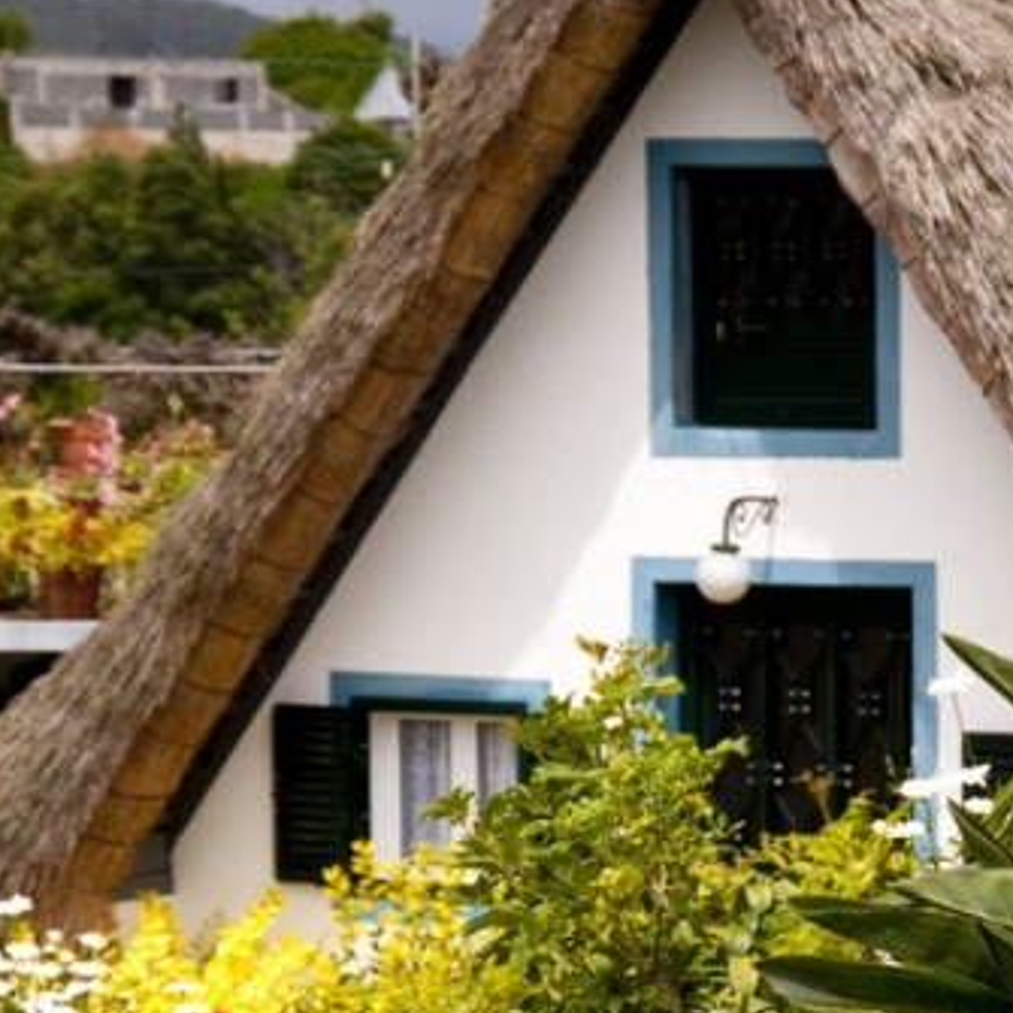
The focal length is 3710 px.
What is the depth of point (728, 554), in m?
13.281
